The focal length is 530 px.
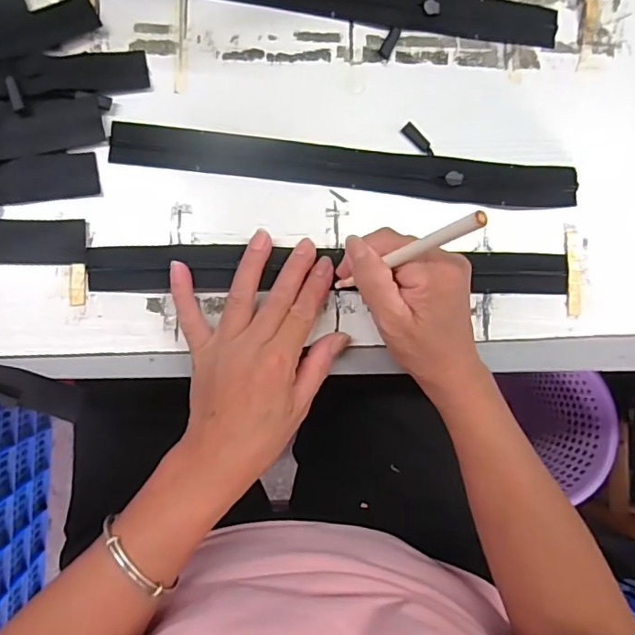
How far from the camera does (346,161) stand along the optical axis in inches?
15.45

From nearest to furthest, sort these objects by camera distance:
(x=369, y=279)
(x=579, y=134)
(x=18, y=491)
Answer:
(x=369, y=279) → (x=579, y=134) → (x=18, y=491)

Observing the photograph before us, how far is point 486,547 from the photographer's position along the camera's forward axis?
38.4cm

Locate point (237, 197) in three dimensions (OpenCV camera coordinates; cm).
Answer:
(-5.9, -8.7, 37.5)

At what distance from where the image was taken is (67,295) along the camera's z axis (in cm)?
35.5

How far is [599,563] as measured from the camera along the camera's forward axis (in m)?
0.36

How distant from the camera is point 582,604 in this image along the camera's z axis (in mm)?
349

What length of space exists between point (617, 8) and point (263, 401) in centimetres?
41.6

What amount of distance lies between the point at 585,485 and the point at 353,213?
746 mm

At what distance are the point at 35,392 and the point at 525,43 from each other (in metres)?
0.46

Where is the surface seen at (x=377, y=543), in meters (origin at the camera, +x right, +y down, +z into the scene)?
(0.047, 0.181, 0.430)

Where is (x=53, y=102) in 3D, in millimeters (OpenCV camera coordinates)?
(-182, -147, 346)

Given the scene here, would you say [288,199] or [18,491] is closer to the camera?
[288,199]

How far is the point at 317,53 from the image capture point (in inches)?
15.36

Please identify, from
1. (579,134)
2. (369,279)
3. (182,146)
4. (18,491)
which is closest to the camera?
(369,279)

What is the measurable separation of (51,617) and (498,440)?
11.74 inches

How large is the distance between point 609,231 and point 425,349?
19.5 centimetres

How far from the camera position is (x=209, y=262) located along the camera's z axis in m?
0.37

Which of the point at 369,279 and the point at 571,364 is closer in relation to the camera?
the point at 369,279

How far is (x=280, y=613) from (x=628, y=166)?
1.330 feet

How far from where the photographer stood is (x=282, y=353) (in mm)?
336

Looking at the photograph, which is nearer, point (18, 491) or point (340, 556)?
point (340, 556)

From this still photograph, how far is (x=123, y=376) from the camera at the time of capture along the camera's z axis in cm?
37.4
